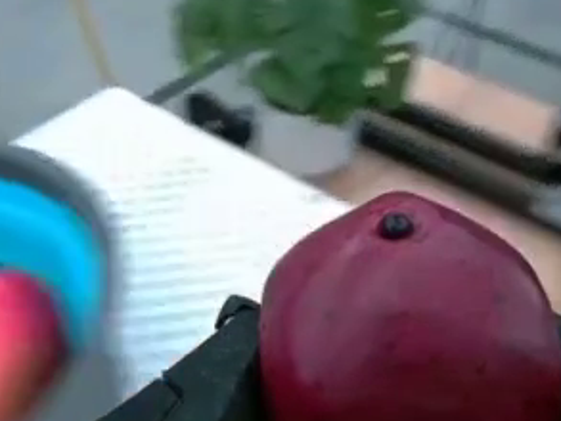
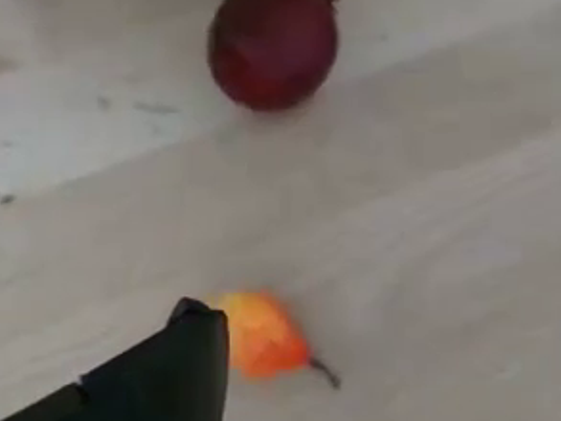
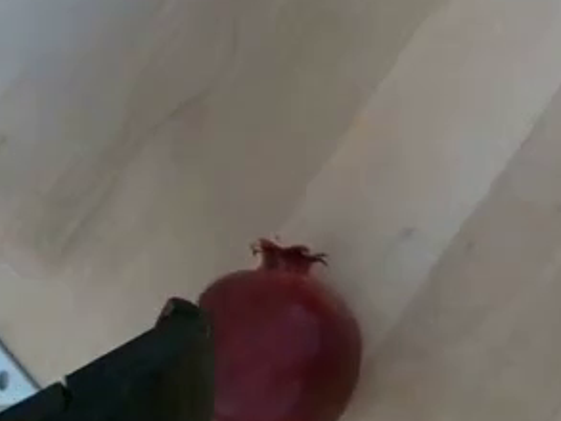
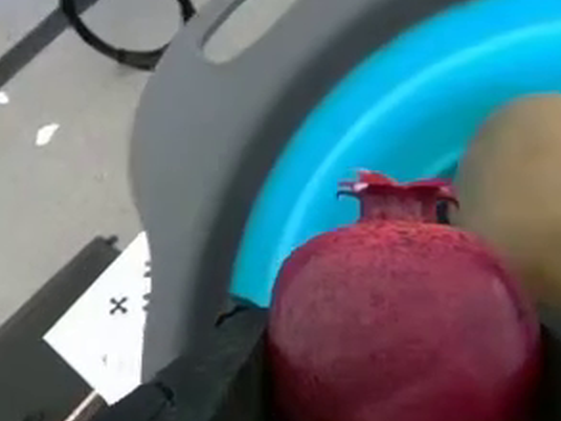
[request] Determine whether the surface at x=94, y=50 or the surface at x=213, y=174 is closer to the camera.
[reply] The surface at x=213, y=174
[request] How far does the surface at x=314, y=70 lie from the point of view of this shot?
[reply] Roughly 0.4 feet
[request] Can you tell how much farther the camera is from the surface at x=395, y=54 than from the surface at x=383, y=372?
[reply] Roughly 0.2 feet
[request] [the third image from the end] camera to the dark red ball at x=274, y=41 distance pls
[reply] Roughly 0.7 feet
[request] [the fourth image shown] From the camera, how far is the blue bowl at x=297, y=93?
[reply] Roughly 0.4 feet
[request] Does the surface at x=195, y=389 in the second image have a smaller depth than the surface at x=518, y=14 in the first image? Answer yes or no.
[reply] Yes
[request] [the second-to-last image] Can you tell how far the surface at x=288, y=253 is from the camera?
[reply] Roughly 0.5 feet
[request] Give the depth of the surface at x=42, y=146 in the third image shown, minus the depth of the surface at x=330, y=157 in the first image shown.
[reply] -1.1 feet
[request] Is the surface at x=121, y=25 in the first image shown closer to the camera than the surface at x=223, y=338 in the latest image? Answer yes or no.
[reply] No
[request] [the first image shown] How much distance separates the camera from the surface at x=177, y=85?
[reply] Roughly 7.3 feet
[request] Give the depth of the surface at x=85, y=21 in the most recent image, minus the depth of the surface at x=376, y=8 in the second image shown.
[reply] 4.3 feet
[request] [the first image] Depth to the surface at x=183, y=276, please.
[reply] Roughly 1.1 feet
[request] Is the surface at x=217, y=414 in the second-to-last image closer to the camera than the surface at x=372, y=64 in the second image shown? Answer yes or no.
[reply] Yes
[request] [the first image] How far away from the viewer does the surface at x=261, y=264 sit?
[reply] Roughly 1.1 feet
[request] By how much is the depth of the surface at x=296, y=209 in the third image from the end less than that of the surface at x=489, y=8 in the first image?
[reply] 7.6 feet
